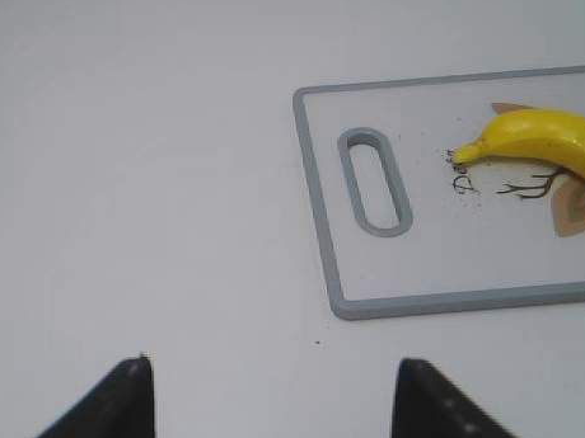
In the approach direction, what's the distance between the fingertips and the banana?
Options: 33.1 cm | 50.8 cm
33.1 cm
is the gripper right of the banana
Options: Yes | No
No
